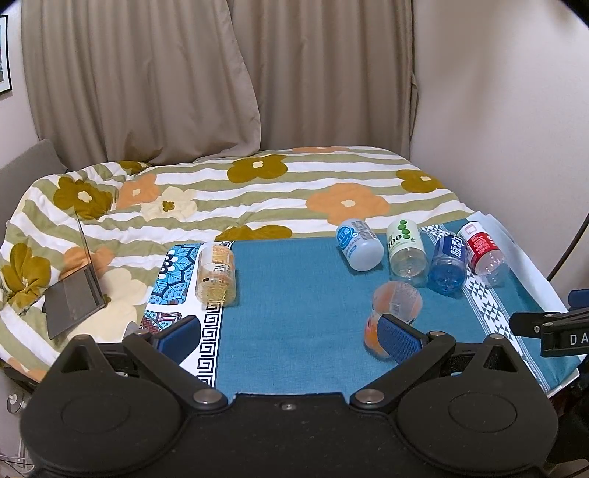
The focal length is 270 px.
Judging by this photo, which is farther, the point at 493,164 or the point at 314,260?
the point at 493,164

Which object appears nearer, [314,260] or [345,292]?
[345,292]

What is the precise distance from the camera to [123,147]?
4.230 ft

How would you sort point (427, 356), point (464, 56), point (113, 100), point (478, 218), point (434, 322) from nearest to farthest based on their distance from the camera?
point (427, 356), point (434, 322), point (478, 218), point (464, 56), point (113, 100)

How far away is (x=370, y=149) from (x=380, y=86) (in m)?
0.402

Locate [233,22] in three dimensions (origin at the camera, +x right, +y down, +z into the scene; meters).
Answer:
(-0.264, -1.105, 0.932)

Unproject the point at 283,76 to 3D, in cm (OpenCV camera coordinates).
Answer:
(-2.7, -92.8, 121.3)

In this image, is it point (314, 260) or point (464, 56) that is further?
point (464, 56)

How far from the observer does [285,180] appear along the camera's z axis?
3.515 ft

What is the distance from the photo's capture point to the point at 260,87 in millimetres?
1240

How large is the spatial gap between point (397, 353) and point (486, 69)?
1212 mm

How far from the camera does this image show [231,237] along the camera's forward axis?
840 millimetres

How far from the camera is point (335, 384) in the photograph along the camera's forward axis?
0.302 meters

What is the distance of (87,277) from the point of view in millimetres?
703

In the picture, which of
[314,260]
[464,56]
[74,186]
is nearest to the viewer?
[314,260]

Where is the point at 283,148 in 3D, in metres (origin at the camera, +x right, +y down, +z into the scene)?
(-0.031, -0.603, 1.482)

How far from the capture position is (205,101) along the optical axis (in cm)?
117.4

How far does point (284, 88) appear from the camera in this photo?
1261 millimetres

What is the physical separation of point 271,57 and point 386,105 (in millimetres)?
707

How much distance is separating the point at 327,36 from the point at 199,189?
3.378 ft

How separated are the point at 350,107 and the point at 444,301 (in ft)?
4.391

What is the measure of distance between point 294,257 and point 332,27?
133.4cm

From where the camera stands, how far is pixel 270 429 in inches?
2.01
